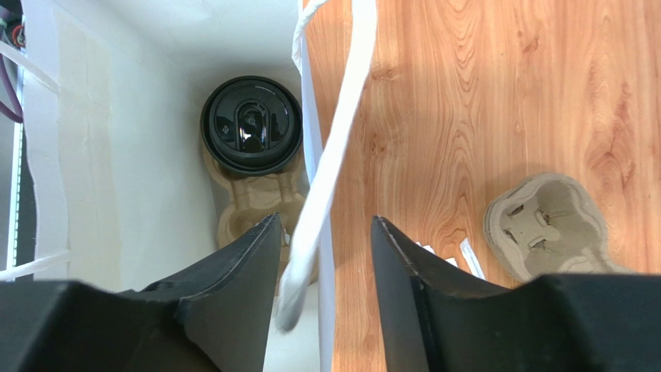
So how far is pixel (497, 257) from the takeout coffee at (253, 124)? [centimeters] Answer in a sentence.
The actual distance between pixel (497, 257) and the takeout coffee at (253, 124) is close to 28.6 centimeters.
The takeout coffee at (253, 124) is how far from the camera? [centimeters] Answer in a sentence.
In camera coordinates, the takeout coffee at (253, 124) has a depth of 30.2 centimeters.
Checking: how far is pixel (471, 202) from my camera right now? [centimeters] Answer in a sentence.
The scene depth at pixel (471, 202) is 39.4 centimeters.
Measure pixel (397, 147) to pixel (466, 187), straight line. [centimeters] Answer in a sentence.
Pixel (397, 147) and pixel (466, 187) are 9.4 centimeters apart.
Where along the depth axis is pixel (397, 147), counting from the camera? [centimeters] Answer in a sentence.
The distance from the camera to pixel (397, 147) is 40.0 centimeters.
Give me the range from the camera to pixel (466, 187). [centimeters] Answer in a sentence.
The distance from the camera to pixel (466, 187) comes out to 39.5 centimeters.
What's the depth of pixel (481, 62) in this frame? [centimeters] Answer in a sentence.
Pixel (481, 62) is at a depth of 40.4 centimeters.
